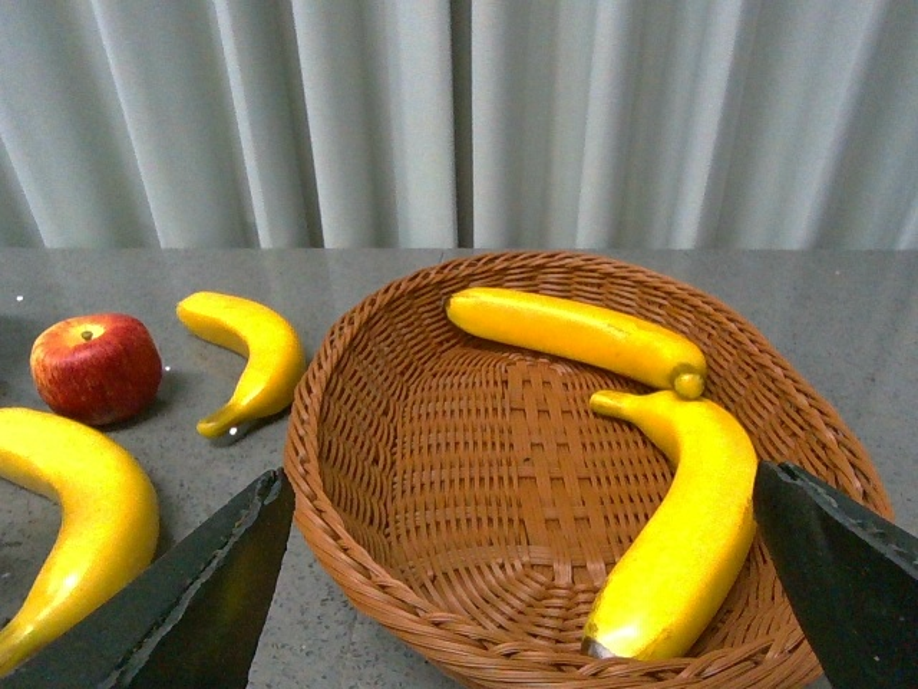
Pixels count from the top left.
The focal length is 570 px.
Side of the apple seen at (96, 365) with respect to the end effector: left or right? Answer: left
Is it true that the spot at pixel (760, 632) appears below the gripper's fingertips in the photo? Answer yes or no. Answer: yes
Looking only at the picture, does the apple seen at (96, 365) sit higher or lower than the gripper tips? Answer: higher
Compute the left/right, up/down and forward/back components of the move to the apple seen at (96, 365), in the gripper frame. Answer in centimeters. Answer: left by 23.0 cm, down by 11.0 cm, forward by 21.8 cm
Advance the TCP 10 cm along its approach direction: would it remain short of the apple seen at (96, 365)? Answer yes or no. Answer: yes
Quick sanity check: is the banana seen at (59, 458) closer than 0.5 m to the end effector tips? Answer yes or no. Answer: yes
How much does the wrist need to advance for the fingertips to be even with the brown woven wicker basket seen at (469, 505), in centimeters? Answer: 13.7 cm
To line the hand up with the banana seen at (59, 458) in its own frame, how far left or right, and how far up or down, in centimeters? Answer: left by 21.5 cm, down by 12.5 cm
